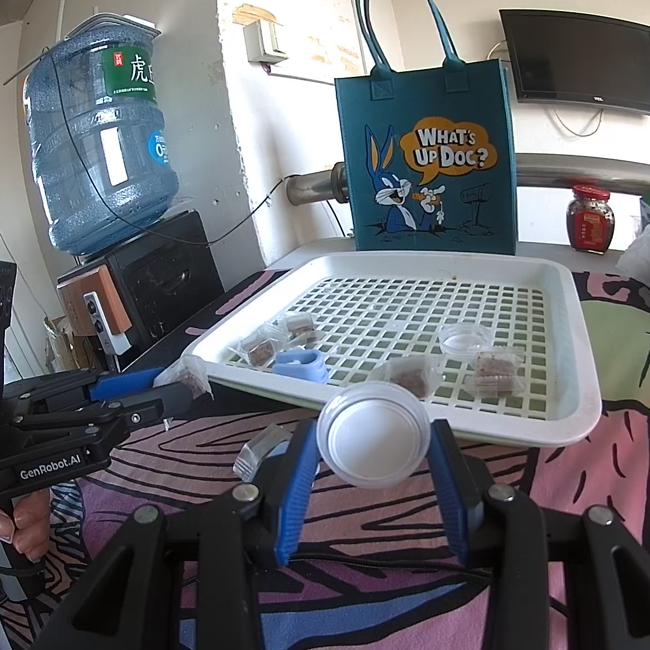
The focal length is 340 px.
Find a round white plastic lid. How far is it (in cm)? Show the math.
Location: (372, 436)
Opposite edges: (333, 471), (415, 395)
Size in pixels = √((415 − 333)² + (471 − 395)²) = 112 px
True size ≈ 4.1 cm
Depth = focal length × true size ÷ size in pixels = 340 × 4.1 ÷ 112 = 12.4 cm
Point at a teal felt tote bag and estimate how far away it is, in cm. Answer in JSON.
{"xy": [428, 158], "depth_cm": 44.9}
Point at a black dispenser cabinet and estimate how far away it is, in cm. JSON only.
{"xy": [155, 286], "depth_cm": 45.2}
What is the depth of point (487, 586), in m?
0.118
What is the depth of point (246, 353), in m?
0.284
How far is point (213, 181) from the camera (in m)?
0.532
